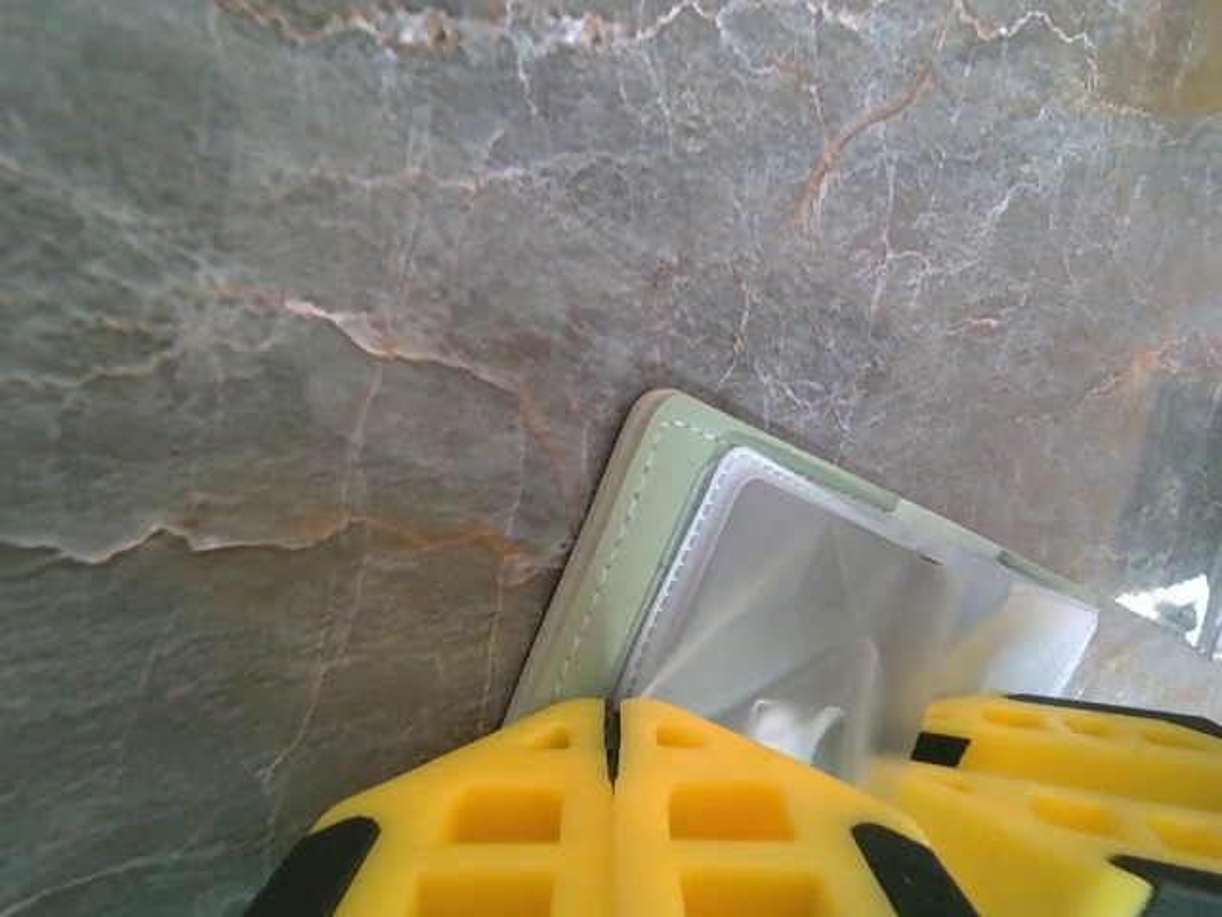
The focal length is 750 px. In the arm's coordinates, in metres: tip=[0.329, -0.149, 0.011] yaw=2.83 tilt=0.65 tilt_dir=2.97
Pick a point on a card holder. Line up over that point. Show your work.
Card holder: pixel (640, 518)
Where the gripper would land: (585, 714)
Gap right in the picture ≈ 0.007 m
Gap up in the picture ≈ 0.027 m
Picture right, in the arm's axes = (cos(yaw), sin(yaw)) = (cos(2.83), sin(2.83)) = (-0.952, 0.307)
Picture up, in the arm's axes = (-sin(yaw), cos(yaw)) = (-0.307, -0.952)
Move = gap right * picture right + gap up * picture up = 0.007 * (-0.952, 0.307) + 0.027 * (-0.307, -0.952) = (-0.015, -0.024) m
Target = tip + move = (0.329, -0.149) + (-0.015, -0.024) = (0.314, -0.173) m
Distance to move = sqrt((-0.015)^2 + (-0.024)^2) = 0.028 m
Lined up before the move (within 0.02 m)? 0.028 >= 0.02, so no
